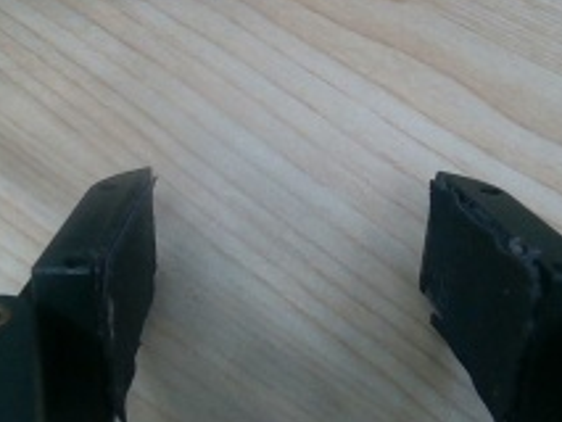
depth of the point at (104, 1) (m): 0.141
depth of the point at (112, 149) (m): 0.121
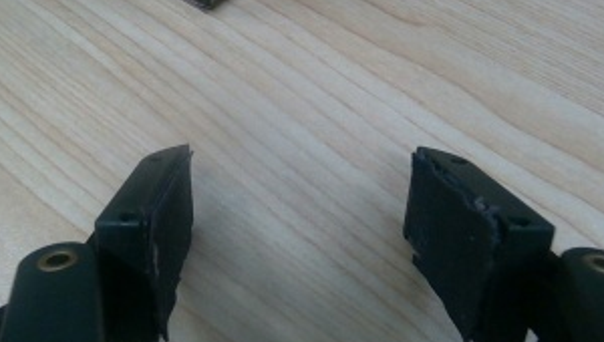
depth of the point at (103, 69) (m): 0.128
depth of the point at (113, 230) (m): 0.063
